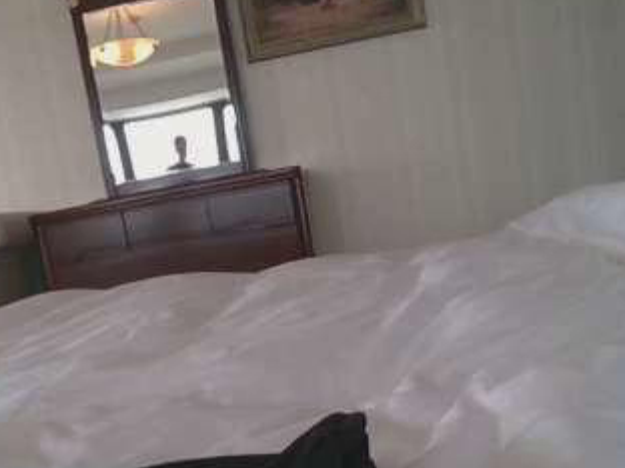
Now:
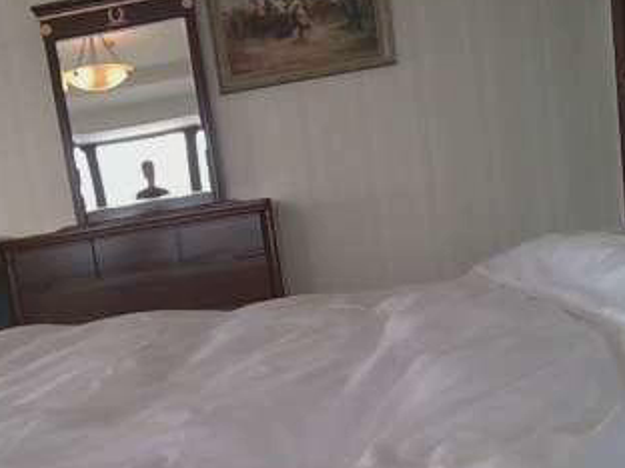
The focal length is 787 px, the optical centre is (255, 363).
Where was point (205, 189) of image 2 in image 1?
[234, 160]
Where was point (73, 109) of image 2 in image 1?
[101, 85]
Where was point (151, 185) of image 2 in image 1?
[181, 159]
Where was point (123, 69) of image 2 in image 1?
[150, 43]
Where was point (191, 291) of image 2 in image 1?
[222, 261]
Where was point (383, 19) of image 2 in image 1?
out of view
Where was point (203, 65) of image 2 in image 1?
[230, 32]
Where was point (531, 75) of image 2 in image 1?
[566, 34]
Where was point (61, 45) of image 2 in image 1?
[87, 18]
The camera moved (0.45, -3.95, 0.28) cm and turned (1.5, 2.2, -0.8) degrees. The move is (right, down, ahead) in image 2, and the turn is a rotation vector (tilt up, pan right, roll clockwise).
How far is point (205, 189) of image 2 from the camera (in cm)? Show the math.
Same point in image 1: (234, 160)
Lens distortion: small
Without the rotation = (234, 160) rotated by (-1.5, -2.2, 0.8) degrees = (207, 181)
Parallax in y = 181 - 189 = -8 px, too small to triangulate
Depth: about 362.6 cm
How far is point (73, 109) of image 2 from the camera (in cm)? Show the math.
Same point in image 1: (101, 85)
Lens distortion: small
Without the rotation = (101, 85) rotated by (-1.5, -2.2, 0.8) degrees = (75, 103)
Parallax in y = 103 - 109 = -6 px, too small to triangulate
Depth: about 359.4 cm
